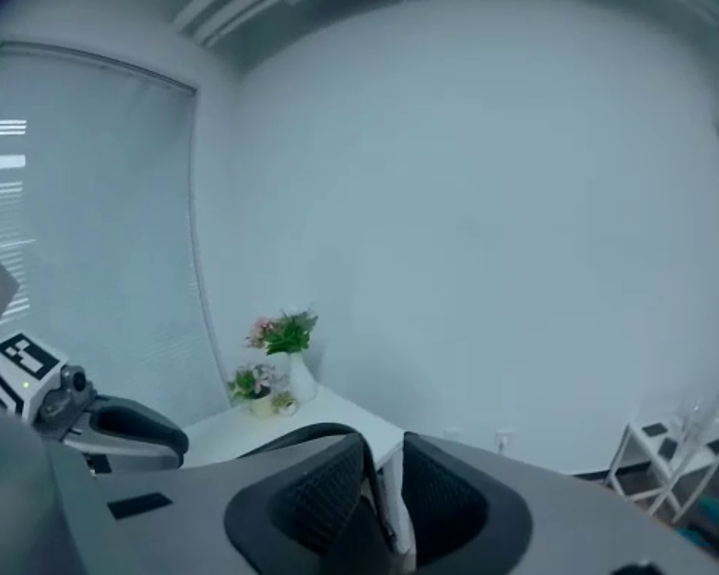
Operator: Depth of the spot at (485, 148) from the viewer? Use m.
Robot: 0.729 m
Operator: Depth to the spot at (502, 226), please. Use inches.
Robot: 29.3 in
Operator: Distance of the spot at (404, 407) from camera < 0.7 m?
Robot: No
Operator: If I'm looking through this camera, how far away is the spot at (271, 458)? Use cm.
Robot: 7.1 cm
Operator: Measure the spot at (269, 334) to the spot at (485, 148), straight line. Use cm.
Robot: 104.6 cm
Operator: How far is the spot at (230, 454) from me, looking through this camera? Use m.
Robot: 0.506 m
